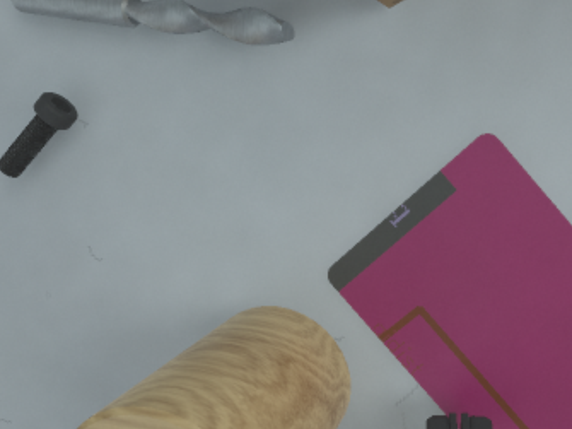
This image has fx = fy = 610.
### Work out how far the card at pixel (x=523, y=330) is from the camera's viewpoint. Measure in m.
0.136 m

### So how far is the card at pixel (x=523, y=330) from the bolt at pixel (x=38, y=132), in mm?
130 mm

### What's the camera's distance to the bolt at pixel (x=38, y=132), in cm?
17.0 cm

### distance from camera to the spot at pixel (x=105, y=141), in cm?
17.1 cm

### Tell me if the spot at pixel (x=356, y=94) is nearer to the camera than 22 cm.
Yes

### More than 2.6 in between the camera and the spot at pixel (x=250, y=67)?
Yes

